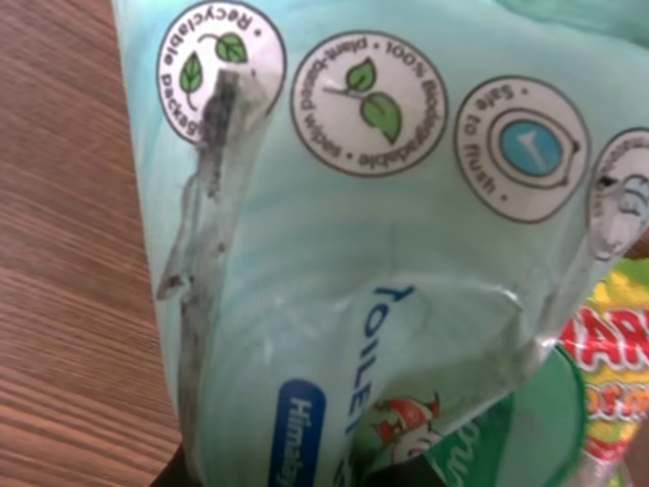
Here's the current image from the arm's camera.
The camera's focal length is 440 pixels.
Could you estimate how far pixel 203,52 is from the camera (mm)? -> 132
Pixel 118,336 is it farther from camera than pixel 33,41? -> Yes
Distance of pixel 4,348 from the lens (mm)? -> 155
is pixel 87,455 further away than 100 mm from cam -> Yes
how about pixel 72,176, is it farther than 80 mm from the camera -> Yes
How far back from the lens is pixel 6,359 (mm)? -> 156
